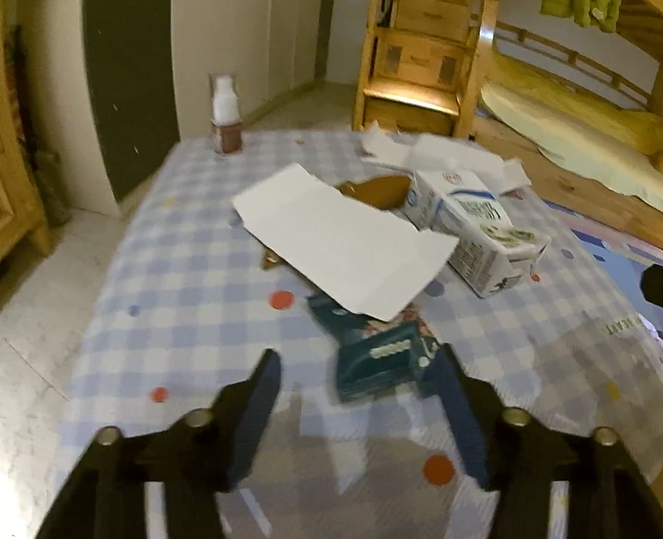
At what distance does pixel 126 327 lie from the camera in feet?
0.565

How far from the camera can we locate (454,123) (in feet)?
4.035

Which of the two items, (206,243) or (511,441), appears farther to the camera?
(206,243)

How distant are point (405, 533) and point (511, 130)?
1.386 metres

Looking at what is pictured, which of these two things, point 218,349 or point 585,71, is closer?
point 218,349

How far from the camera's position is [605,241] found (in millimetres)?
1052

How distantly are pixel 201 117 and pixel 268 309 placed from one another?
1.327 meters

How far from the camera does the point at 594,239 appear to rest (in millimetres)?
1050

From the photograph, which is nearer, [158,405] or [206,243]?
[158,405]

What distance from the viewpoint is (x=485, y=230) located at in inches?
7.72

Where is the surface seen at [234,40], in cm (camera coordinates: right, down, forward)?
(-46.5, -104.8, 117.2)

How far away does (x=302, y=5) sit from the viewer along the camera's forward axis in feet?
5.168

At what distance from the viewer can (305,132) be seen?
403 millimetres

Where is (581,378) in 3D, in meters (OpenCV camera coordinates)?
(0.161, 0.070, 0.155)

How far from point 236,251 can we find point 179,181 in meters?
0.140

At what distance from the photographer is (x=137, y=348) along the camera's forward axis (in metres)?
0.163

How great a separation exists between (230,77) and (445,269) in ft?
0.944

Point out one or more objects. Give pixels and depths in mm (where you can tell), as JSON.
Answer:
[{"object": "white milk carton", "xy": [468, 232], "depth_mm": 200}, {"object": "bunk bed", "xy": [594, 132]}, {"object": "blue-checked table", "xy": [188, 290], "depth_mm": 197}, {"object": "white folded paper", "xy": [341, 248], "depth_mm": 215}, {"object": "white cap", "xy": [225, 116], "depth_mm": 311}]
